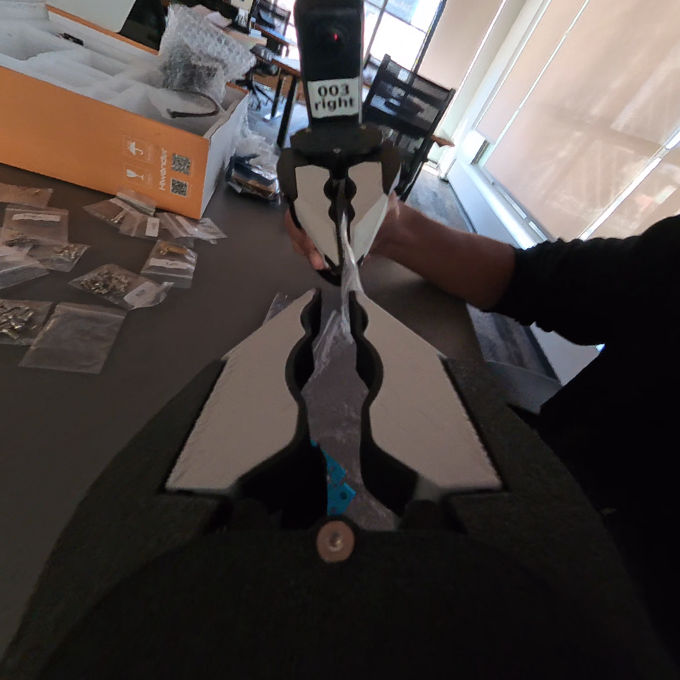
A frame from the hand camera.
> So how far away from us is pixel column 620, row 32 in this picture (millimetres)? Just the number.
2391
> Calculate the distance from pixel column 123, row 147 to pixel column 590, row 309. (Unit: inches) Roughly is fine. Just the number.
20
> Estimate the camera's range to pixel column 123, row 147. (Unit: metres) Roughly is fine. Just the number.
0.31
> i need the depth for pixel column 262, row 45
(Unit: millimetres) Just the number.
2235
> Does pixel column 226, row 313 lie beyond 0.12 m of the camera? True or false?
True.
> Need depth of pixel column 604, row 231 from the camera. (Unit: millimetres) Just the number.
2022
